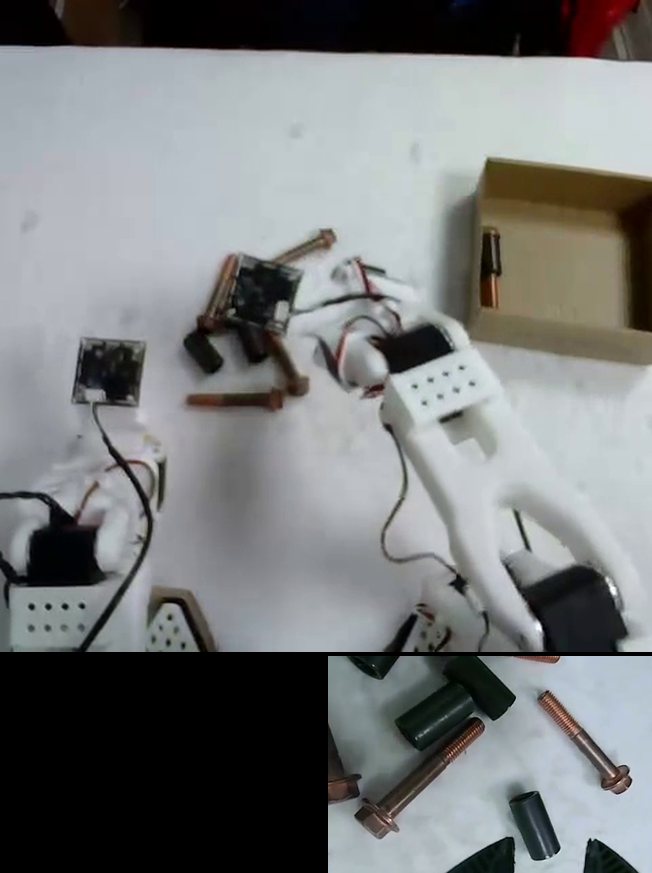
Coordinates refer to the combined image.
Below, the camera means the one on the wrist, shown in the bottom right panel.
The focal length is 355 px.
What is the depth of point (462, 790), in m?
0.179
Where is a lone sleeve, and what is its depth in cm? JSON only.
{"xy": [534, 825], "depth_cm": 18.4}
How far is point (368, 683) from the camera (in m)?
0.167
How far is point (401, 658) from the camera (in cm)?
17.2
